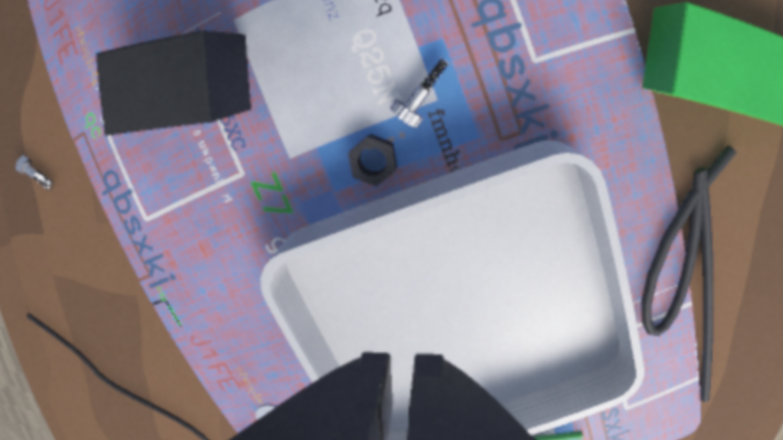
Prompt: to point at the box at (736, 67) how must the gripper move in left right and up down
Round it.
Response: right by 0.13m; up by 0.09m

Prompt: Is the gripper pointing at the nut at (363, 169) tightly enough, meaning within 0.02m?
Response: nope

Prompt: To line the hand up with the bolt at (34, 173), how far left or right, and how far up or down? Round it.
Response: left by 0.22m; up by 0.04m

